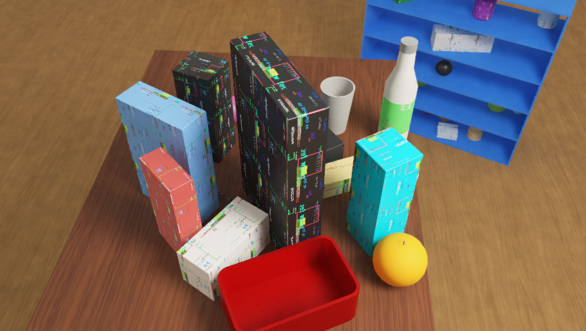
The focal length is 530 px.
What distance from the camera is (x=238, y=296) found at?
2.682 feet

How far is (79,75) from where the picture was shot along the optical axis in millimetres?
2608

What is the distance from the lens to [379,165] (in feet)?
2.43

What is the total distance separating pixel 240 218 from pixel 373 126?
16.08 inches

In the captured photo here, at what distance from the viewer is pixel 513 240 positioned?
190.6 centimetres

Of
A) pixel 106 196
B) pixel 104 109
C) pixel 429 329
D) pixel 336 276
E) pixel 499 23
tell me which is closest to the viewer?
pixel 429 329

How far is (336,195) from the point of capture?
0.97m

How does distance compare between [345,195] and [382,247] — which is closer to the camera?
[382,247]

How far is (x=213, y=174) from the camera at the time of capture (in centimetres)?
89.0

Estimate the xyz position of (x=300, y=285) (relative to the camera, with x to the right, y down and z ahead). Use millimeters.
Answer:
(13, 190, 832)

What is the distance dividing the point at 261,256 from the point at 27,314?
1.25 m

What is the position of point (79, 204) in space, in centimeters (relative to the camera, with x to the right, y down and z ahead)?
(-81.3, 14.9, 201.6)

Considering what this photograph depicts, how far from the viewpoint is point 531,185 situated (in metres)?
2.10

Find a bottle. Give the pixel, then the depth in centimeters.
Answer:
(400, 90), 95.9 centimeters

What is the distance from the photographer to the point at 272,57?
72.7cm

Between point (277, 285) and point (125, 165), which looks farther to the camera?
point (125, 165)

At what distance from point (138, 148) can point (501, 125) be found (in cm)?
167.8

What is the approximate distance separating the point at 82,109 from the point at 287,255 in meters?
1.91

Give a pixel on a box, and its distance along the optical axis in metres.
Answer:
[279, 138], 0.685 metres
